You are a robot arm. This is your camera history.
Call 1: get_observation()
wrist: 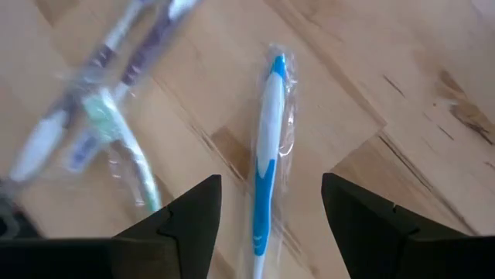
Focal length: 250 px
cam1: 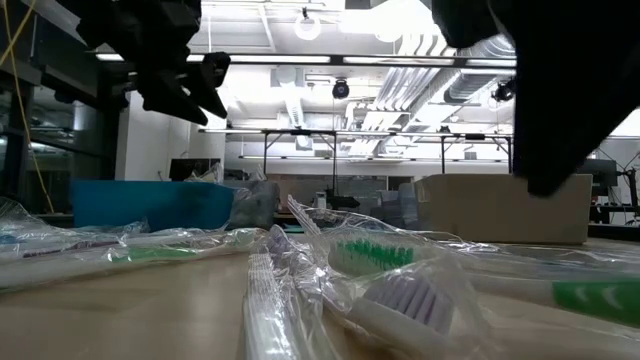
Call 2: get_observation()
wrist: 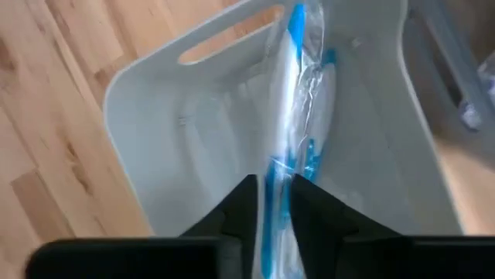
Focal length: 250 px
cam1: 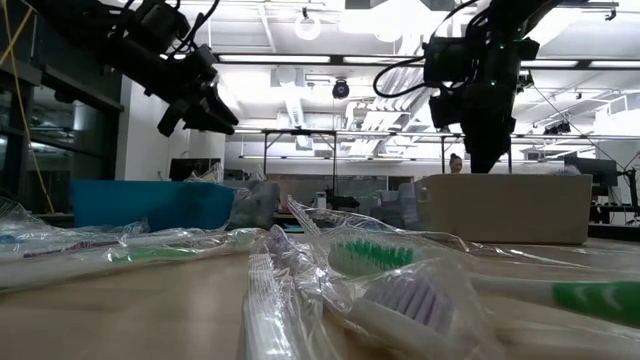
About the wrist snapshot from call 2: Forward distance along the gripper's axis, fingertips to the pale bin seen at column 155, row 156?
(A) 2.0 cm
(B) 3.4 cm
(B) 3.4 cm

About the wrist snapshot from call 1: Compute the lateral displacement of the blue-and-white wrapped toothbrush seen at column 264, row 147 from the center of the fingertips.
0.4 cm to the left

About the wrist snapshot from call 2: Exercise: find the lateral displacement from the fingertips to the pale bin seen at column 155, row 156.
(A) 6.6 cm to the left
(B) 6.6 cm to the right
(A) 6.6 cm to the left

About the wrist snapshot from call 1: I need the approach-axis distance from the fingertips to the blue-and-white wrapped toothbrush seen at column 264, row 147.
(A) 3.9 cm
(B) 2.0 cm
(A) 3.9 cm

